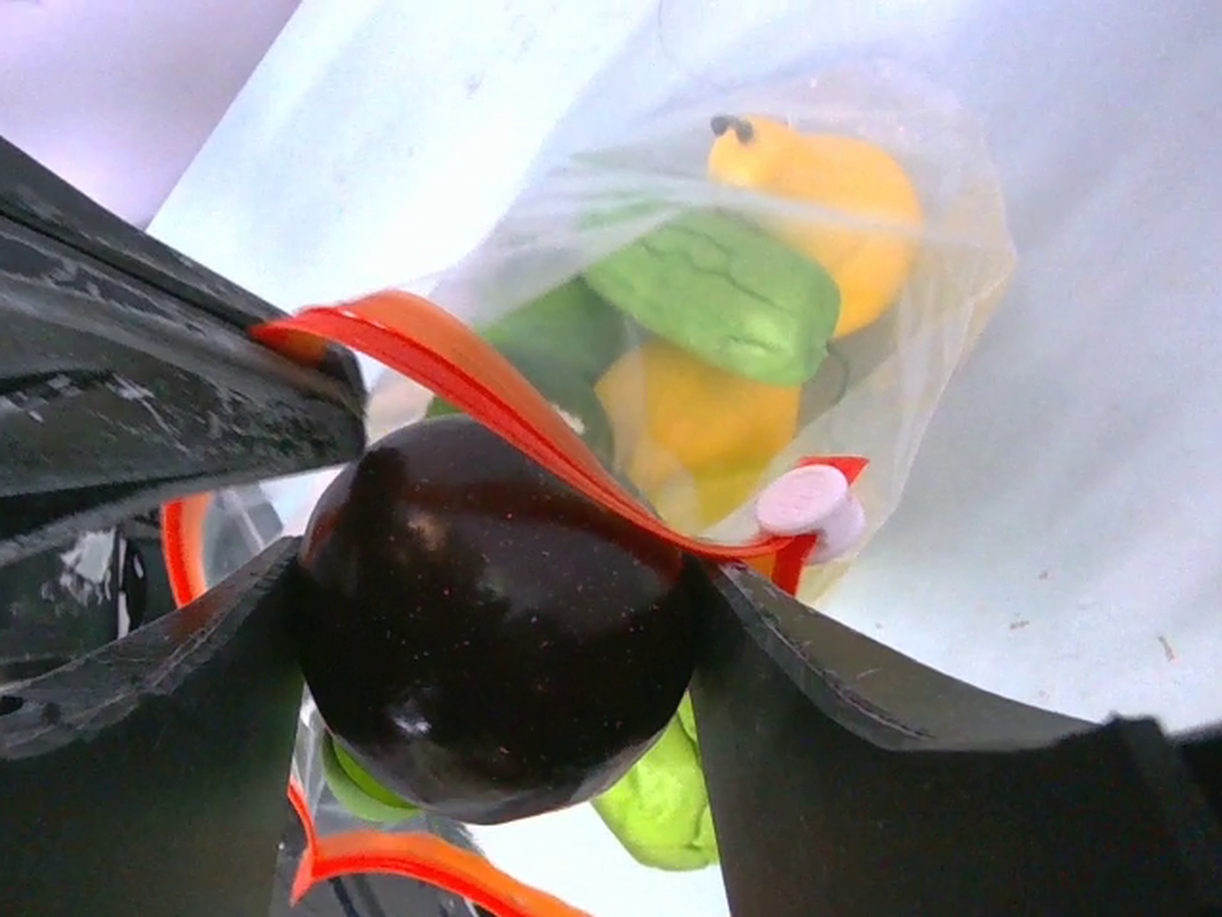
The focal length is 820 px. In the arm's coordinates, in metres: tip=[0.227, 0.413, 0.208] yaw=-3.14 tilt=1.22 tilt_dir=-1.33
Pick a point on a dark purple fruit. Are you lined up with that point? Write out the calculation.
Dark purple fruit: at (497, 612)
Going straight down, the gripper lands at: (498, 556)
Error right in the picture ≈ 0.022 m
Error up in the picture ≈ -0.013 m
Picture right, in the arm's axes = (cos(yaw), sin(yaw)) = (cos(-3.14), sin(-3.14)) = (-1.000, -0.002)
Picture up, in the arm's axes = (-sin(yaw), cos(yaw)) = (0.002, -1.000)
Move = error right × picture right + error up × picture up = 0.022 × (-1.000, -0.002) + (-0.013) × (0.002, -1.000) = (-0.022, 0.013) m
Goal = tip + move = (0.227, 0.413) + (-0.022, 0.013) = (0.205, 0.426) m
Distance to move = √((-0.022)² + 0.013²) = 0.026 m
Lined up (within 0.02 m)? 0.026 ≥ 0.02, so no
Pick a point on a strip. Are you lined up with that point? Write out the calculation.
Strip: at (487, 392)
Going straight down, the gripper lands at: (498, 556)
Error right in the picture ≈ 0.024 m
Error up in the picture ≈ 0.015 m
Picture right, in the arm's axes = (cos(yaw), sin(yaw)) = (cos(-3.14), sin(-3.14)) = (-1.000, -0.002)
Picture up, in the arm's axes = (-sin(yaw), cos(yaw)) = (0.002, -1.000)
Move = error right × picture right + error up × picture up = 0.024 × (-1.000, -0.002) + 0.015 × (0.002, -1.000) = (-0.024, -0.015) m
Goal = tip + move = (0.227, 0.413) + (-0.024, -0.015) = (0.203, 0.398) m
Distance to move = √((-0.024)² + (-0.015)²) = 0.028 m
Lined up (within 0.02 m)? 0.028 ≥ 0.02, so no
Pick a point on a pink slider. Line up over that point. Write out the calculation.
Pink slider: at (808, 503)
Going straight down, the gripper lands at: (498, 556)
Error right in the picture ≈ 0.054 m
Error up in the picture ≈ 0.005 m
Picture right, in the arm's axes = (cos(yaw), sin(yaw)) = (cos(-3.14), sin(-3.14)) = (-1.000, -0.002)
Picture up, in the arm's axes = (-sin(yaw), cos(yaw)) = (0.002, -1.000)
Move = error right × picture right + error up × picture up = 0.054 × (-1.000, -0.002) + 0.005 × (0.002, -1.000) = (-0.054, -0.005) m
Goal = tip + move = (0.227, 0.413) + (-0.054, -0.005) = (0.173, 0.408) m
Distance to move = √((-0.054)² + (-0.005)²) = 0.054 m
Lined up to begin with (within 0.02 m)? 0.054 ≥ 0.02, so no
